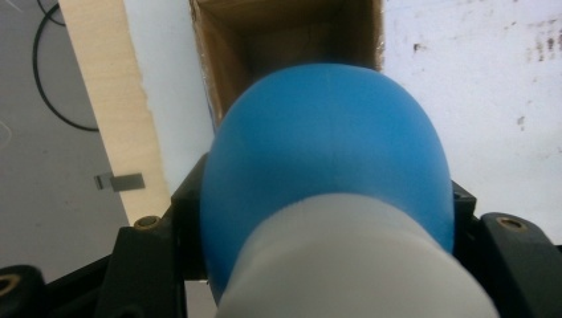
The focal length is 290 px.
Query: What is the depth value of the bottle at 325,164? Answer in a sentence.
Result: That's 7.6 centimetres.
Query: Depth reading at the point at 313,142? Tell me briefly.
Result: About 7.7 centimetres.
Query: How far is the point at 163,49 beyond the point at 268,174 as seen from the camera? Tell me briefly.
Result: About 24.7 centimetres further away.
